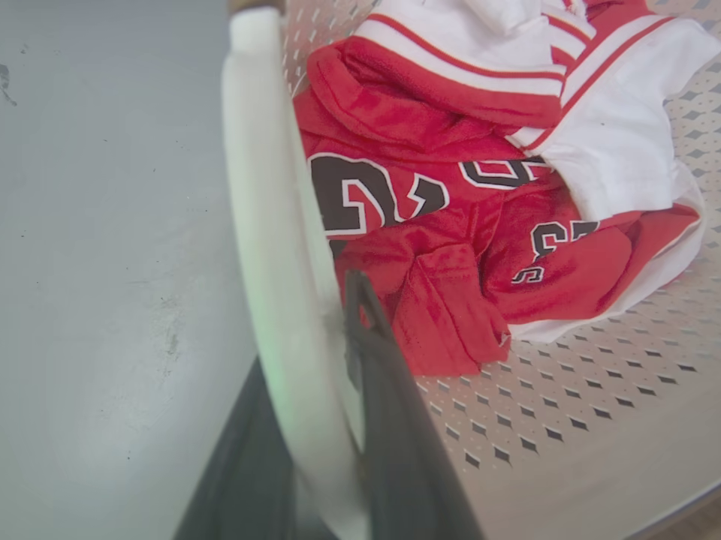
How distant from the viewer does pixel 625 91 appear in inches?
9.01

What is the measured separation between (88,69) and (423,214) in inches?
13.55

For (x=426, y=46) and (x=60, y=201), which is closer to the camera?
(x=426, y=46)

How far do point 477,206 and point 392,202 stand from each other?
58 mm

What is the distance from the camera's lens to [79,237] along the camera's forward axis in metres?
0.336

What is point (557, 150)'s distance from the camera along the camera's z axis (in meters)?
0.230

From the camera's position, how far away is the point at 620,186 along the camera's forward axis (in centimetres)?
23.9

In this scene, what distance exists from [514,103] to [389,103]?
0.231 feet

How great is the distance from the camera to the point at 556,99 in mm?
215

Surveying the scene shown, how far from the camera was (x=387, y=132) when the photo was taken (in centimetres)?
21.0

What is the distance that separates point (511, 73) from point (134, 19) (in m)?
0.344

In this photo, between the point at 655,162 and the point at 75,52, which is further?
the point at 75,52

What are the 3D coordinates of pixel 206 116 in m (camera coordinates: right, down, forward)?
(-0.152, -0.152, 0.351)

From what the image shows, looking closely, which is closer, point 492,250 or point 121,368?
point 492,250

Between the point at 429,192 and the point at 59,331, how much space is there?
0.372 metres

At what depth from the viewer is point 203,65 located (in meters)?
0.343

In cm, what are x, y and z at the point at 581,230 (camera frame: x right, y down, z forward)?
(14.3, -2.6, 24.3)

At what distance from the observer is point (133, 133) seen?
33.7cm

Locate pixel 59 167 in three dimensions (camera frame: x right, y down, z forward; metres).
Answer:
(-0.284, -0.097, 0.324)

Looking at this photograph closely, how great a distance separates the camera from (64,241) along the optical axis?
33.4 centimetres

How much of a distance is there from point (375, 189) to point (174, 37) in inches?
11.11
